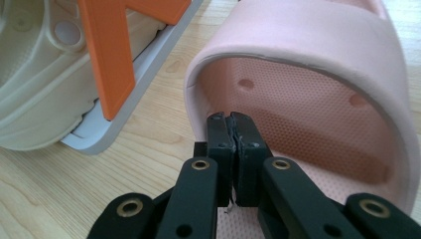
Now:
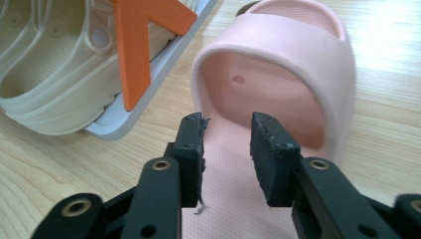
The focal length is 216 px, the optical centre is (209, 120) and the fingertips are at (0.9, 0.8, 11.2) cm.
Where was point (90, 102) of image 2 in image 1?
[64, 110]
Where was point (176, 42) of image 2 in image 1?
[166, 33]
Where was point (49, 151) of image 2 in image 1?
[24, 165]
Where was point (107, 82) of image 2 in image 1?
[83, 85]
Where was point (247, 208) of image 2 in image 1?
out of view
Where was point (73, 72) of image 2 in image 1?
[36, 76]
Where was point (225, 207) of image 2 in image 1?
out of view
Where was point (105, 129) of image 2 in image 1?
[83, 143]
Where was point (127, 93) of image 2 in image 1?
[105, 99]
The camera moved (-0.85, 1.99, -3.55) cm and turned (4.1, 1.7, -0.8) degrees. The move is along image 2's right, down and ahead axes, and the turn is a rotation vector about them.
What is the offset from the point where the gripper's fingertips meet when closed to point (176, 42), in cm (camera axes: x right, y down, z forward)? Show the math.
Same point in image 1: (166, 33)
Lens distortion: small
With the camera's turn undone = (166, 33) rotated by (-4.1, -1.7, 0.8) degrees = (162, 49)
Parallax in x = 162 − 176 = -14 px
Pixels from centre = 162 − 209 = -47 px
Depth = (focal length × move right − pixels from centre × move ahead) / parallax = (216 × (-0.85) − (-47) × (-3.55)) / (-14) = (-183.6 − 166.85) / (-14) = -350.45 / (-14) = 25.0 cm
Right of the camera = (x − centre x) × depth / focal length = (176 − 209) × 25.0 / 216 = -3.8 cm
Down from the camera = (y − centre y) × depth / focal length = (42 − 120) × 25.0 / 216 = -9.0 cm
From the fingertips = (right, down, depth) − fingertips = (-3.8, -9.0, 25.0) − (0.9, 0.8, 11.2) = (-4.7, -9.8, 13.8) cm
Between the fingers? no
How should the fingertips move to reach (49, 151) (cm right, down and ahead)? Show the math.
Same point in image 1: (24, 165)
Lens distortion: small
With the camera's turn undone = (24, 165) rotated by (-4.1, -1.7, 0.8) degrees = (8, 180)
Parallax in x = 8 − 49 = -41 px
Pixels from centre = 8 − 209 = -201 px
Depth = (focal length × move right − pixels from centre × move ahead) / parallax = (216 × (-0.85) − (-201) × (-3.55)) / (-41) = (-183.6 − 713.55) / (-41) = -897.15 / (-41) = 21.9 cm
Right of the camera ≈ -16.4 cm
Down from the camera ≈ 3.2 cm
From the fingertips = (right, down, depth) − fingertips = (-16.4, 3.2, 21.9) − (0.9, 0.8, 11.2) = (-17.3, 2.4, 10.7) cm
Between the fingers? no
